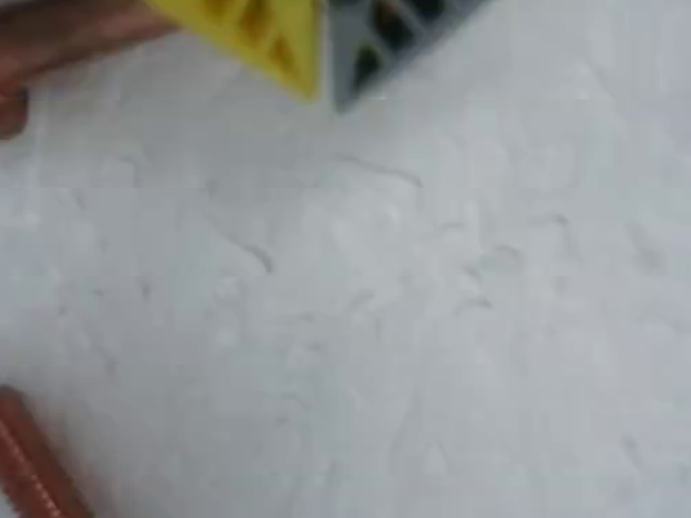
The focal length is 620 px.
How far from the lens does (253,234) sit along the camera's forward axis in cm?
13.5

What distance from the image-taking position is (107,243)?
136 mm

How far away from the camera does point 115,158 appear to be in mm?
135

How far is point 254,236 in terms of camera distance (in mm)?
135

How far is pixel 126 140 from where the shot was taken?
0.441ft

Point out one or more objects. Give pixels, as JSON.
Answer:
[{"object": "gripped bolt", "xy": [29, 39]}]
